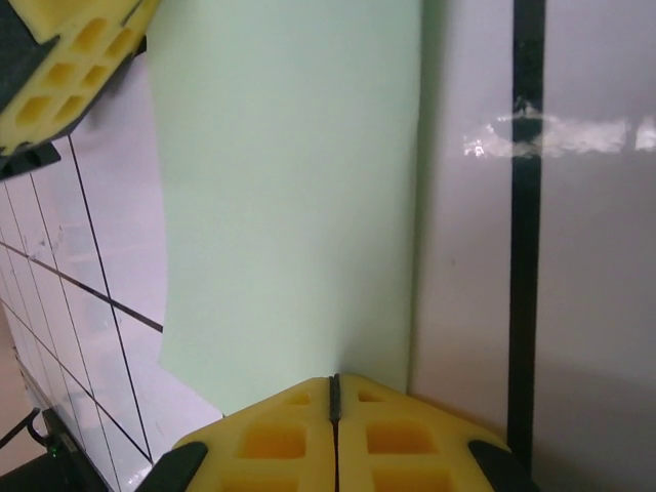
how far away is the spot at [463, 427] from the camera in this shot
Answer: 6.6cm
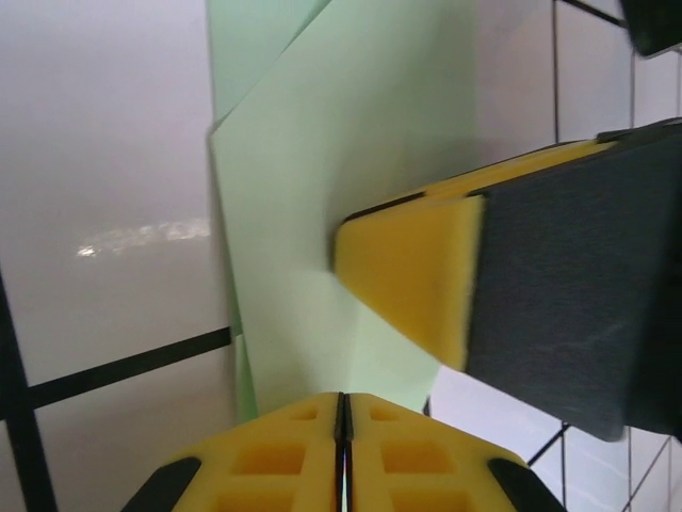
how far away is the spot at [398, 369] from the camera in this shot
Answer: 12.7cm
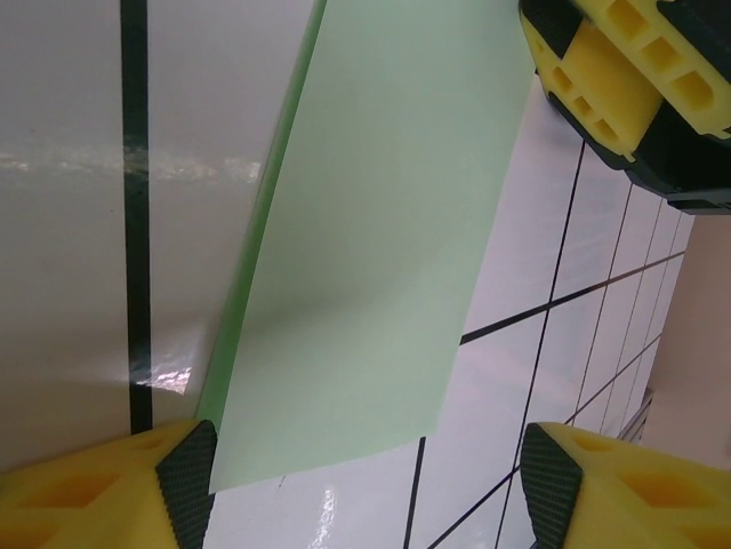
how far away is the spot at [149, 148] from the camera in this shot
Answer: 7.5cm
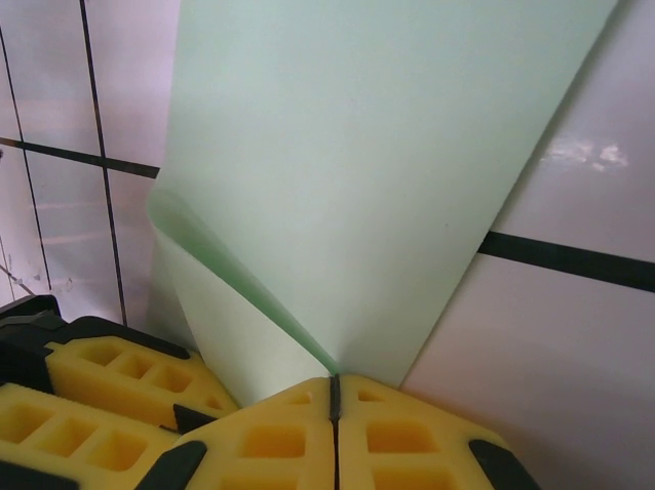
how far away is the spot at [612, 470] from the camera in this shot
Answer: 6.2cm
